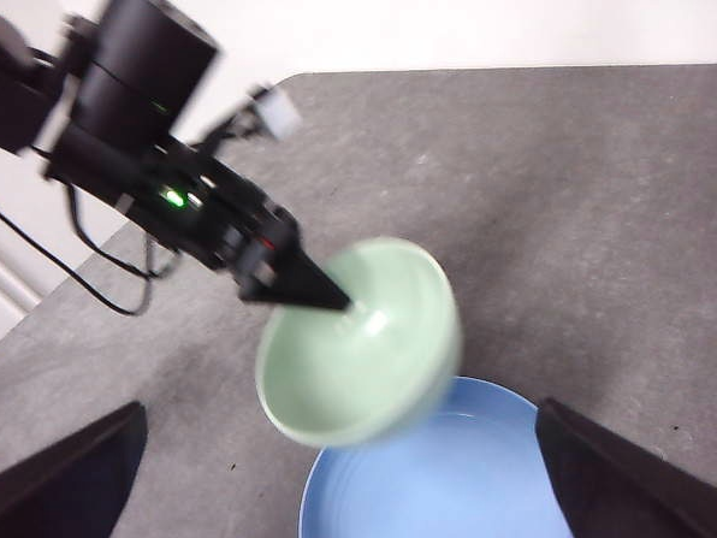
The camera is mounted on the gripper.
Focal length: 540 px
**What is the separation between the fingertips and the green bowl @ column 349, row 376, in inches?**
11 inches.

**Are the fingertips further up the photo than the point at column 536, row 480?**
Yes.

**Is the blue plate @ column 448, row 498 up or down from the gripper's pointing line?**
Down.

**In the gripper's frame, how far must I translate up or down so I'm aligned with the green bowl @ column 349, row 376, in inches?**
Down by 5 inches.

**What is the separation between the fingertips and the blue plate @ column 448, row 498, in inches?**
12 inches.

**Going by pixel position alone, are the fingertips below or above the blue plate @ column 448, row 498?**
Above.

